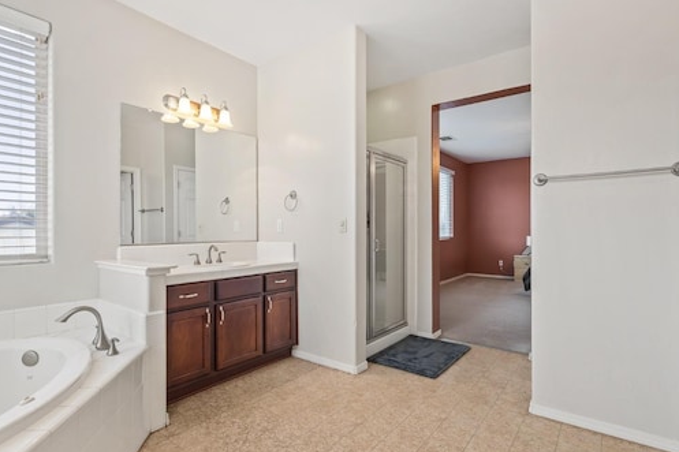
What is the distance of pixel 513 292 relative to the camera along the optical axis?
659 cm

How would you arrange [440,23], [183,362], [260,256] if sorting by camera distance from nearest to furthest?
1. [183,362]
2. [440,23]
3. [260,256]

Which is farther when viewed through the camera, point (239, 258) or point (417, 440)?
point (239, 258)

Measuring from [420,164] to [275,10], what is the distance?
2033 mm

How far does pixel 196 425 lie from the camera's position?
214cm

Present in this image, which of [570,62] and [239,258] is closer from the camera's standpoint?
[570,62]

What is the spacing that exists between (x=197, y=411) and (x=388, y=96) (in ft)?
11.4

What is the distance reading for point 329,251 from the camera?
3097 mm

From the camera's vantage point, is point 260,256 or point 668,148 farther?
point 260,256

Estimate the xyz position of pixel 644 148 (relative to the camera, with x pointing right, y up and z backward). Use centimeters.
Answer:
(155, 40, -204)

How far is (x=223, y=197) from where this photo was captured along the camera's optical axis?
3.30m

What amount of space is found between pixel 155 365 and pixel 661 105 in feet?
9.74

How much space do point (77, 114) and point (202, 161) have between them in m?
0.97

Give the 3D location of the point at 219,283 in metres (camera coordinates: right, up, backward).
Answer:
(-0.86, -0.41, -2.67)

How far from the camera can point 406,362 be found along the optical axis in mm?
3204

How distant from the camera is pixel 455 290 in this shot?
22.8 feet

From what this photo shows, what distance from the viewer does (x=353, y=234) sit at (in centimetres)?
295

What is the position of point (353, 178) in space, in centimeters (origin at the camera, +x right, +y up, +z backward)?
(10, 37, -294)

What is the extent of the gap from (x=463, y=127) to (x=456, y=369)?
13.2ft

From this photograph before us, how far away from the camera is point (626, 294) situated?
6.86ft

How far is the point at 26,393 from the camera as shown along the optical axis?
183cm

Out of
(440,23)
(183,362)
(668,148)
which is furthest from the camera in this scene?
(440,23)

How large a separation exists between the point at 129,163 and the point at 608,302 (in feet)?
10.2
